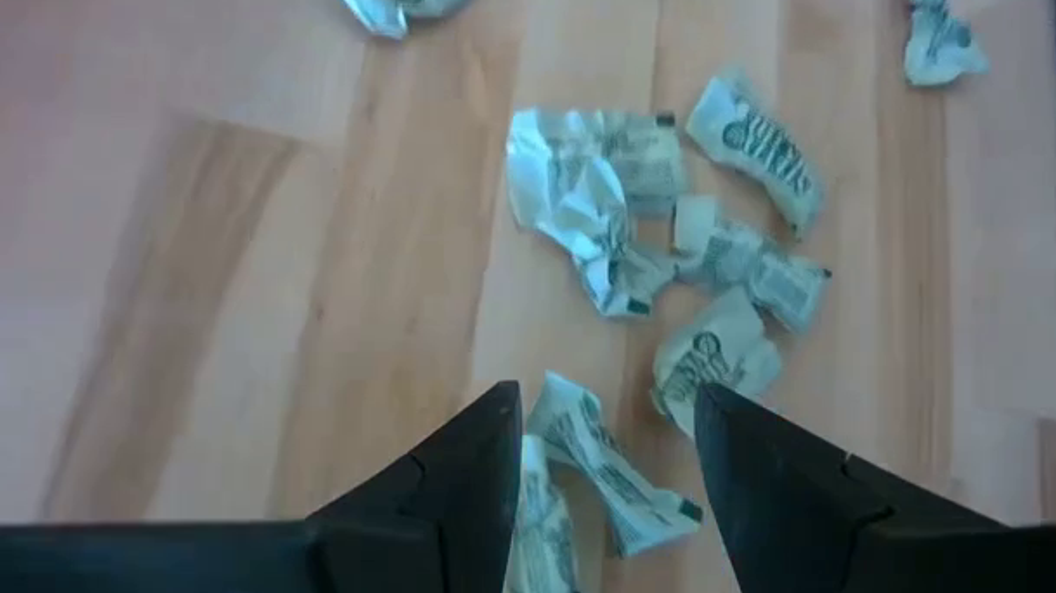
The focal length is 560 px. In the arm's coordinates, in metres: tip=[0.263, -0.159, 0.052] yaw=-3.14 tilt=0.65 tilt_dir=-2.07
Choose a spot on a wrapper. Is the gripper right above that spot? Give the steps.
Wrapper: at (590, 469)
Spot straight below the gripper: (546, 412)
Offset right in the image: about 0.011 m
Offset up in the image: about -0.014 m
Image right, in the arm's axes = (cos(yaw), sin(yaw)) = (cos(-3.14), sin(-3.14)) = (-1.000, -0.002)
Image up, in the arm's axes = (-sin(yaw), cos(yaw)) = (0.002, -1.000)
Move = offset right * image right + offset up * image up = 0.011 * (-1.000, -0.002) + (-0.014) * (0.002, -1.000) = (-0.011, 0.014) m
Target = tip + move = (0.263, -0.159) + (-0.011, 0.014) = (0.252, -0.145) m
Distance to move = sqrt((-0.011)^2 + 0.014^2) = 0.018 m
Lined up (within 0.02 m)? 0.018 < 0.02, so yes
